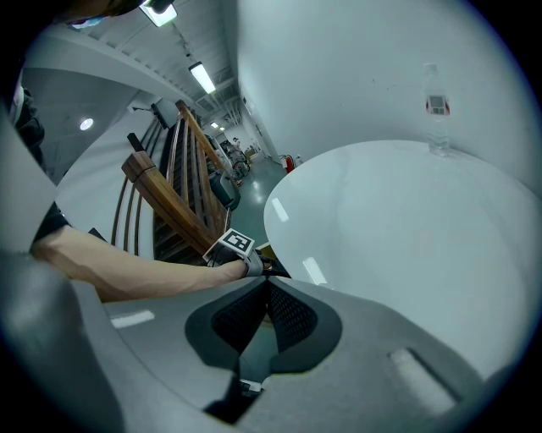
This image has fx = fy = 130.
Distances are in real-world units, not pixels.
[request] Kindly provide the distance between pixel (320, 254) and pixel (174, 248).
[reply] 204.5 cm.
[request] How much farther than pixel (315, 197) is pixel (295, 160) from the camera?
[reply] 146.8 cm.
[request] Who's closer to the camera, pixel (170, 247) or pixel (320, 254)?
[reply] Pixel (320, 254).
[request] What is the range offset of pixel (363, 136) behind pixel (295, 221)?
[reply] 23.3 cm.
